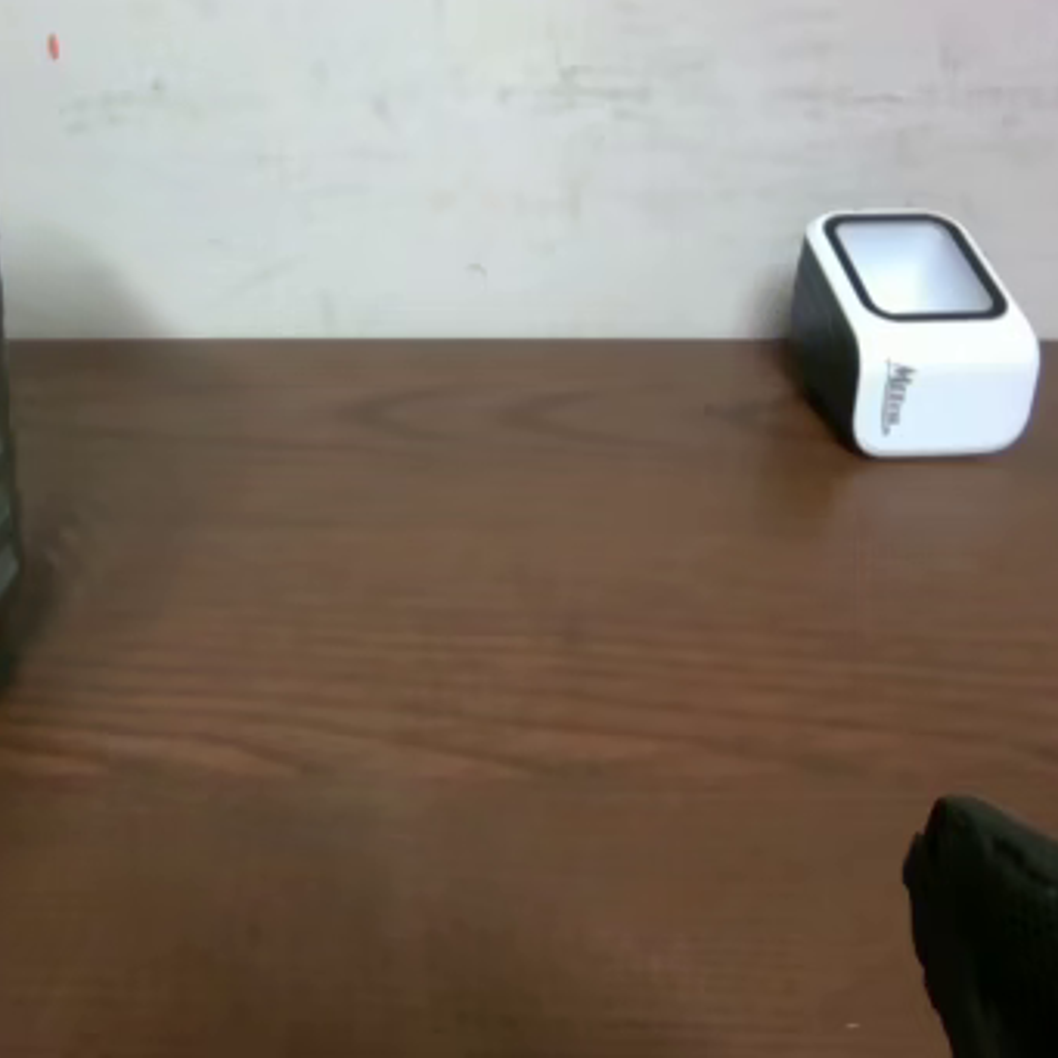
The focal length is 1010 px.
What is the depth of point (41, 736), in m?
0.34
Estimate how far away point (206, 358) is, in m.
0.61
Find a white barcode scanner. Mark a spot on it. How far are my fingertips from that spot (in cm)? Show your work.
Where the fingertips would meet: at (402, 856), depth ≈ 9.5 cm
White barcode scanner: at (913, 333), depth ≈ 47.0 cm
Ahead = object depth - fingertip depth = 47.0 - 9.5 = 37.5 cm
Right of the fingertips ≈ 23.6 cm
Down from the fingertips ≈ -11.1 cm
Distance = √(ahead² + right² + down²) = √(37.5² + 23.6² + (-11.1)²) = 45.7 cm
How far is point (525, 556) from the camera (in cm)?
42.8
